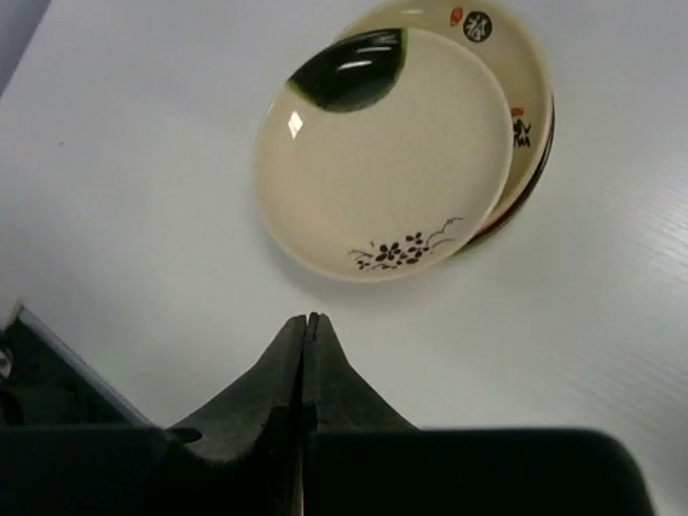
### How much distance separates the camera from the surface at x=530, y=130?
12.4 inches

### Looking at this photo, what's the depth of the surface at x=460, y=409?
13.2 inches

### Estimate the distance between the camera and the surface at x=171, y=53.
18.0 inches

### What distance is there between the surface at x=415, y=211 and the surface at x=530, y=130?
3.2 inches

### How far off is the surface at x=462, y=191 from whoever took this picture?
13.2 inches

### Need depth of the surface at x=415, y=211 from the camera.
13.7 inches

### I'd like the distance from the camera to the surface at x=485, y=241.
13.6 inches

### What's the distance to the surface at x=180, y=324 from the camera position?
16.1 inches

